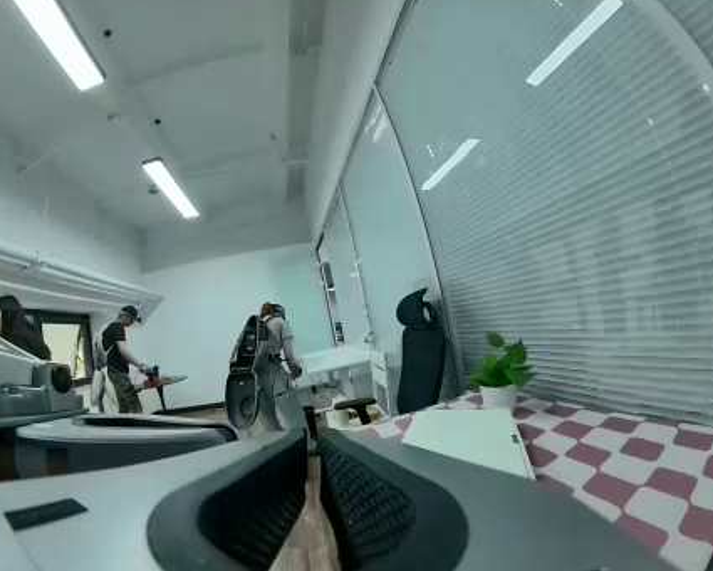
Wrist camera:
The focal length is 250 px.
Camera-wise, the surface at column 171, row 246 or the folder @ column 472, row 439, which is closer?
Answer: the folder @ column 472, row 439
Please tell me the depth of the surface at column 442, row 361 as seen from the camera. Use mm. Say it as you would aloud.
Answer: nine hundred forty-four millimetres
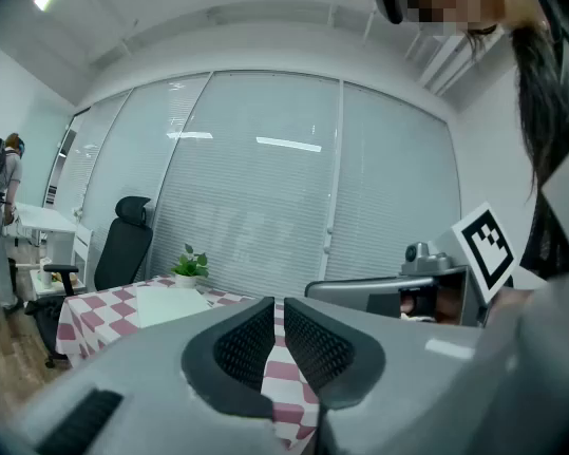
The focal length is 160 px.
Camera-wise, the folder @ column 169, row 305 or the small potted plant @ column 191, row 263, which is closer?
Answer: the folder
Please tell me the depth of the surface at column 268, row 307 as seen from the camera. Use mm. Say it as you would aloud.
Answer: one hundred two millimetres
